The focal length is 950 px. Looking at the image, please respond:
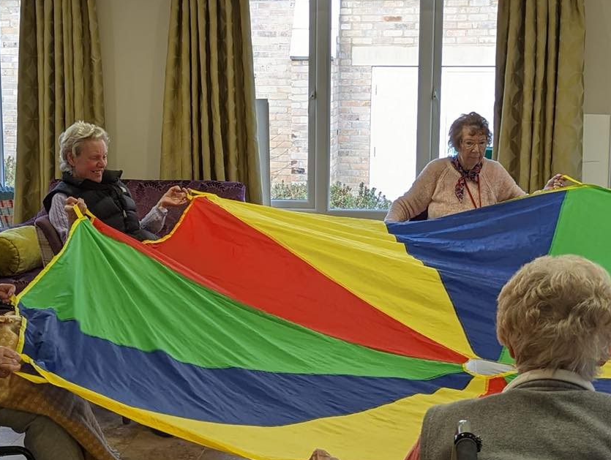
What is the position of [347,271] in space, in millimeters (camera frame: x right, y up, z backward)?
(150, -150, -3431)

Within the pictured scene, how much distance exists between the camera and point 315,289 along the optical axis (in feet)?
10.9

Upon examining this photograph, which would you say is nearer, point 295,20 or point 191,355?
point 191,355

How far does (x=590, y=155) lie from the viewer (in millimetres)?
5845

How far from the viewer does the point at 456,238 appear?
374 centimetres

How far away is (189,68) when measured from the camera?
5970 mm

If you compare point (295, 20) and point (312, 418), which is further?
point (295, 20)

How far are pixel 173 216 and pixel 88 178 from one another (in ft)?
2.98

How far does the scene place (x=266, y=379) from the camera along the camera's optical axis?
263cm

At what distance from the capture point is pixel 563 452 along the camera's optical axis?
4.59 ft

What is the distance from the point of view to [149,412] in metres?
2.31

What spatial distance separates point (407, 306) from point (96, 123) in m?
3.42

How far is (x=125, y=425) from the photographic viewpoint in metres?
3.87

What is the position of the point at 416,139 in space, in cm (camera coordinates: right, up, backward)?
(72, 59, -617)

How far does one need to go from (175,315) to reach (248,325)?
23 cm

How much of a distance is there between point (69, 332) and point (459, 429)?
5.13 ft

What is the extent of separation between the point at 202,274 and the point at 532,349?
197 centimetres

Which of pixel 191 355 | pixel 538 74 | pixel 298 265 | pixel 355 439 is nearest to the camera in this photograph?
pixel 355 439

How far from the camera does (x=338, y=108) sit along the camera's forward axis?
20.3 feet

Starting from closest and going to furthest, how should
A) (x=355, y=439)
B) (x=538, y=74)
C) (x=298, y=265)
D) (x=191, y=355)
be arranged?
1. (x=355, y=439)
2. (x=191, y=355)
3. (x=298, y=265)
4. (x=538, y=74)

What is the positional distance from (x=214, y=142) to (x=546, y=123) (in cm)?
206

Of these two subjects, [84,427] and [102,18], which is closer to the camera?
[84,427]

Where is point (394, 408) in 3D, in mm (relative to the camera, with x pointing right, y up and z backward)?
(230, -465, -2492)
